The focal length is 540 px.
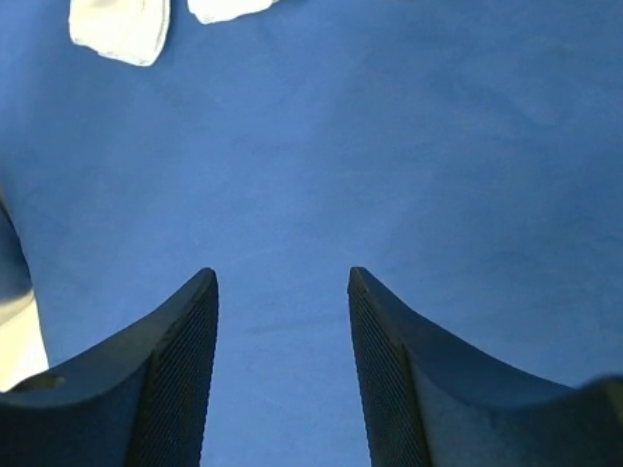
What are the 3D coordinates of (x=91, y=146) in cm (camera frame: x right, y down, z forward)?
(-11.5, -4.6, 27.7)

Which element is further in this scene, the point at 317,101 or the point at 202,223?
the point at 202,223

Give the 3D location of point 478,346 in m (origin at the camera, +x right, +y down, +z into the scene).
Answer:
(0.061, 0.041, 0.203)

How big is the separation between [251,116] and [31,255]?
0.174m

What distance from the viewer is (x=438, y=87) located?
0.633 feet

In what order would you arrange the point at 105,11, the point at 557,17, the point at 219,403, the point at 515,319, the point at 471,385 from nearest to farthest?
the point at 471,385, the point at 557,17, the point at 515,319, the point at 105,11, the point at 219,403

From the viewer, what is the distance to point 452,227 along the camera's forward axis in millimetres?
200

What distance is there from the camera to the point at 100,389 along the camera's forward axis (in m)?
0.071

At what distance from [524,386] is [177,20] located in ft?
0.725

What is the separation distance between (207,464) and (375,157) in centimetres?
17.9

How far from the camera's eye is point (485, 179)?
0.629ft

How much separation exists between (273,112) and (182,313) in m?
0.135

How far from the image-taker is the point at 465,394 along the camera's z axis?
67mm

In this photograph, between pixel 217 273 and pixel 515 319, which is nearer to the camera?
pixel 515 319

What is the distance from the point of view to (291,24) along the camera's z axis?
0.702ft

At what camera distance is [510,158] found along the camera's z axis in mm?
187

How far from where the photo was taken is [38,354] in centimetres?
33.7

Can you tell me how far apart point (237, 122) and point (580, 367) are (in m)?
0.161

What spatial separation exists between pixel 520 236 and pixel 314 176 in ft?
0.267

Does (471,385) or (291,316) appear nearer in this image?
(471,385)

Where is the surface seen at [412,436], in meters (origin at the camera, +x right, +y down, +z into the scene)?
(0.014, 0.028, 0.077)

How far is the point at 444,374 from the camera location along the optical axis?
0.080 metres

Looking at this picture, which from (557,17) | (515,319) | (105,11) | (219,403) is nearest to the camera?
(557,17)
